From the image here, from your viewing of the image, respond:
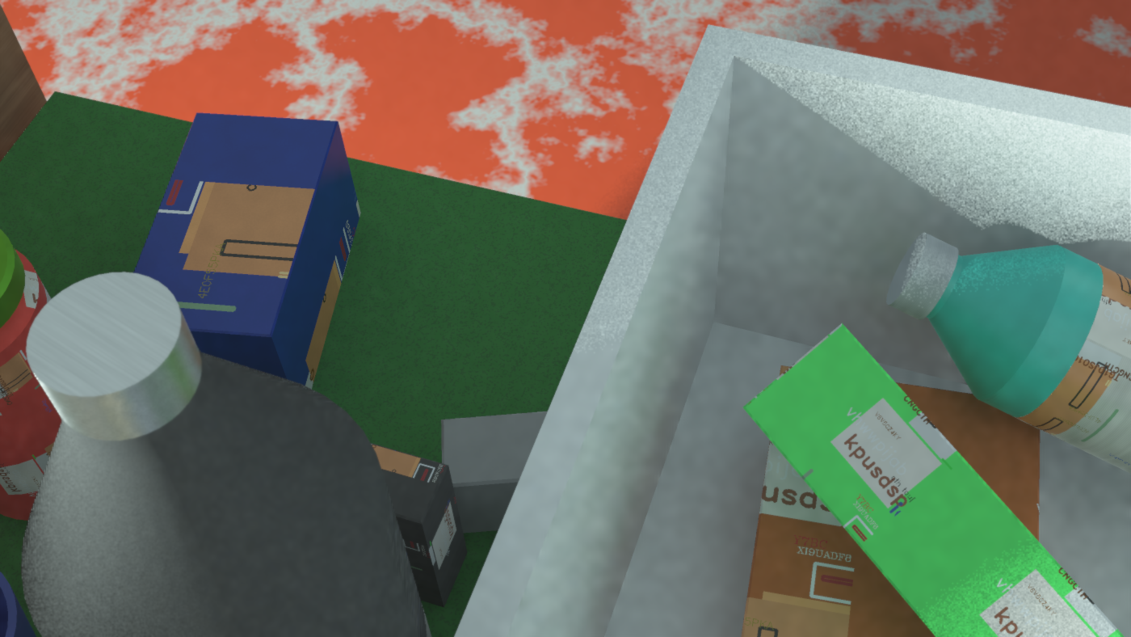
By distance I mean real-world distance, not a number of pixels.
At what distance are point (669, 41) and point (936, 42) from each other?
0.336 m

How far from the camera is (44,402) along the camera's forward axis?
542 mm

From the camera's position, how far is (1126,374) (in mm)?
478

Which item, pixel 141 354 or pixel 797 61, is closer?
pixel 141 354

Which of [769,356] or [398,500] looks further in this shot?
[769,356]

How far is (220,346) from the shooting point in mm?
580

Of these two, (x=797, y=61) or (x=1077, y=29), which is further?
(x=1077, y=29)

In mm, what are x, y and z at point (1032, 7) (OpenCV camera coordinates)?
(598, -398, 1753)

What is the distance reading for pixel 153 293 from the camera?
0.272 metres

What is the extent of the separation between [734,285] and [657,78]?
1124 millimetres

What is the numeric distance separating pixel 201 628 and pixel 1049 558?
0.268 metres

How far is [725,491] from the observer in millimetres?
589

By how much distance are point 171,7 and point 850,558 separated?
1.549 metres

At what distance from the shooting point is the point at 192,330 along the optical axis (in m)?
0.573

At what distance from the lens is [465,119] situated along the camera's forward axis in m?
1.676

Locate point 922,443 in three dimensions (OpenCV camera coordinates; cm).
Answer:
(11.7, 4.1, 45.0)

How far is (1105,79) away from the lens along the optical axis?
5.481 ft
